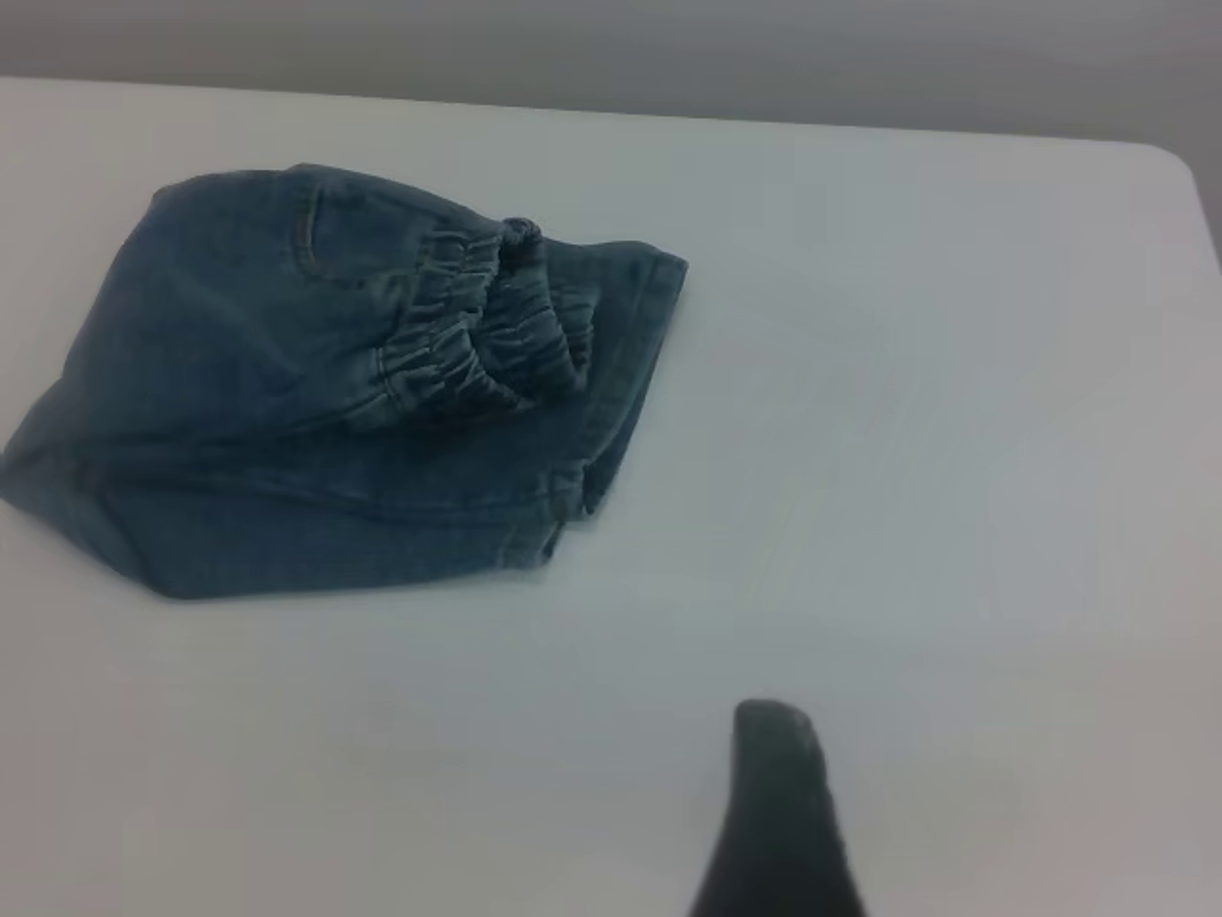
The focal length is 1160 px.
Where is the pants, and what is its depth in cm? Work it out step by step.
Position in the image: (287, 440)
Opposite edges: (77, 337), (616, 473)
Apparent size = √((616 - 77)² + (473 - 337)²) = 556 px
Actual size ≈ 28.2 cm
Distance from the camera = focal length · actual size / apparent size = 1160 · 28.2 / 556 = 58.8 cm
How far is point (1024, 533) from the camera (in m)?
0.543
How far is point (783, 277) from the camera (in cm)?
65.4
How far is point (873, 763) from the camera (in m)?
0.473
